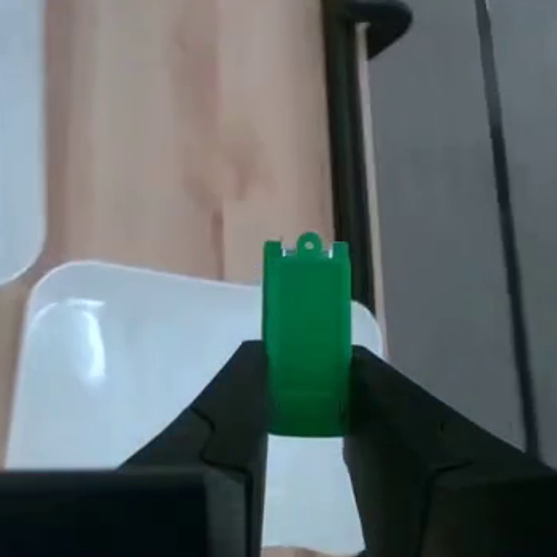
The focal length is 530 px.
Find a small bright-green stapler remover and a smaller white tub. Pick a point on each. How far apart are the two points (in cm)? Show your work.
Small bright-green stapler remover: pixel (306, 342), depth ≈ 9.9 cm
Smaller white tub: pixel (144, 371), depth ≈ 25.2 cm
Offset across the image ≈ 7.1 cm
Depth offset = 25.2 - 9.9 = 15.3 cm
Distance = √(offset across the image² + depth offset²) = √(7.1² + 15.3²) = 16.9 cm
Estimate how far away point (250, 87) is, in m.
0.388
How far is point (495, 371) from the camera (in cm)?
173.1
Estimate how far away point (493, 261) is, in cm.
181.4
